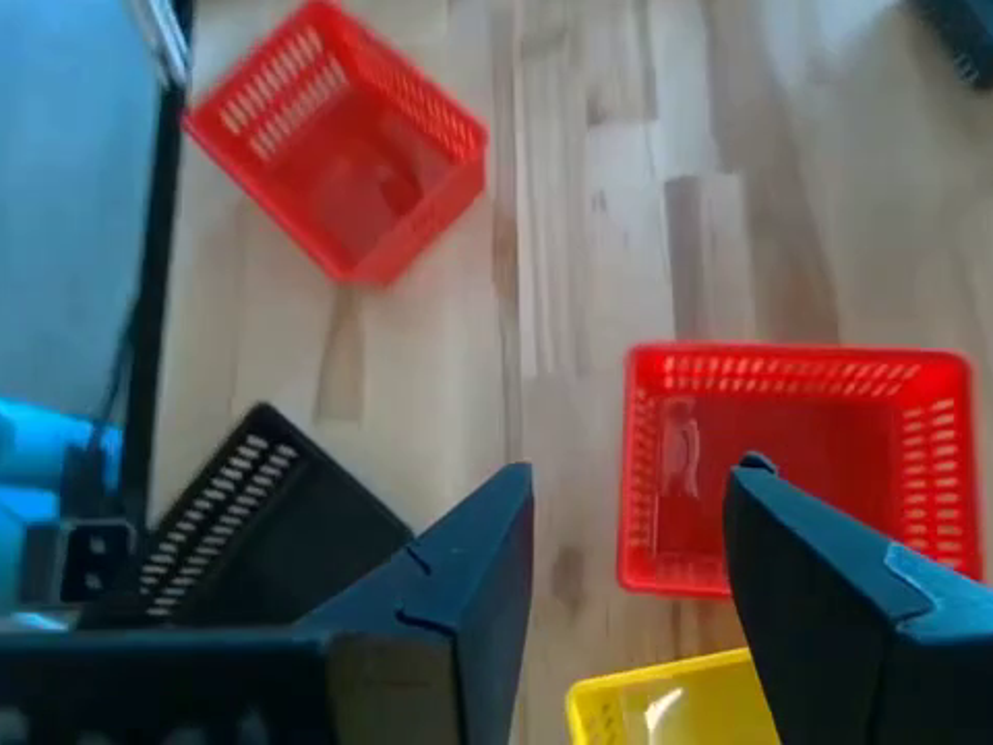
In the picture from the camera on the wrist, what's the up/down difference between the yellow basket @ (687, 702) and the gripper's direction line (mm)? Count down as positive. 211
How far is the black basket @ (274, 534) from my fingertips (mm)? 327
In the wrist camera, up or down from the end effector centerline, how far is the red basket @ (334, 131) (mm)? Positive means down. -52
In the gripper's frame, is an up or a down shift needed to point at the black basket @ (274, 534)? down
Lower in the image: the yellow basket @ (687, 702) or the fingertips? the yellow basket @ (687, 702)
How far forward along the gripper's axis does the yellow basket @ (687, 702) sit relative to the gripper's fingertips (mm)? 155
